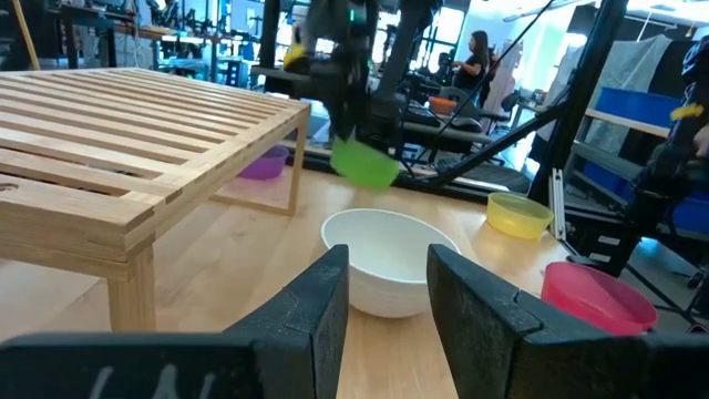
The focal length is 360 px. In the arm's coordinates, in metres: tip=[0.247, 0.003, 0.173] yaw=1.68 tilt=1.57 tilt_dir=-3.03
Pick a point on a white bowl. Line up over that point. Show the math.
White bowl: at (382, 257)
Where the gripper would land: below the picture
Error right in the picture: about 0.044 m
Error up in the picture: about 0.275 m
Picture right, in the arm's axes = (cos(yaw), sin(yaw)) = (cos(1.68), sin(1.68)) = (-0.109, 0.994)
Picture up, in the arm's axes = (-sin(yaw), cos(yaw)) = (-0.994, -0.109)
Move = error right * picture right + error up * picture up = 0.044 * (-0.109, 0.994) + 0.275 * (-0.994, -0.109) = (-0.278, 0.014) m
New position = tip + move = (0.247, 0.003) + (-0.278, 0.014) = (-0.031, 0.017) m
Distance to move = sqrt((-0.278)^2 + 0.014^2) = 0.278 m
Lined up before moving (within 0.02 m)? 0.278 >= 0.02, so no
